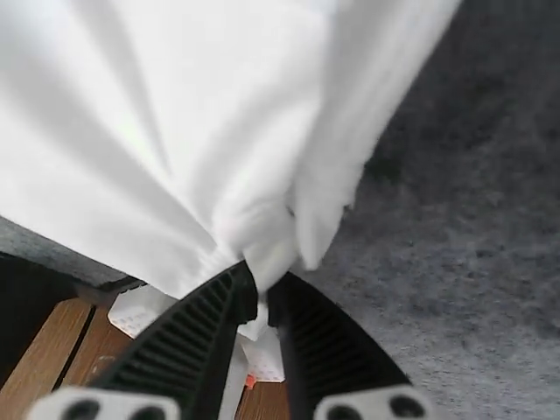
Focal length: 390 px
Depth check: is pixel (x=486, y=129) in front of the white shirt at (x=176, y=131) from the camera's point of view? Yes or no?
Yes.
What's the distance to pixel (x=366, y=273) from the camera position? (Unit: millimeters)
Approximately 143 mm.
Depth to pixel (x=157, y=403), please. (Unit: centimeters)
Approximately 7.4 cm.
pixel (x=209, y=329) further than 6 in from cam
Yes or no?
No.
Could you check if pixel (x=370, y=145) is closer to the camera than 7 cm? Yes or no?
No.
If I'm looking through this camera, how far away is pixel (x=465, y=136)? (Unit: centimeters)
Approximately 8.7 cm.
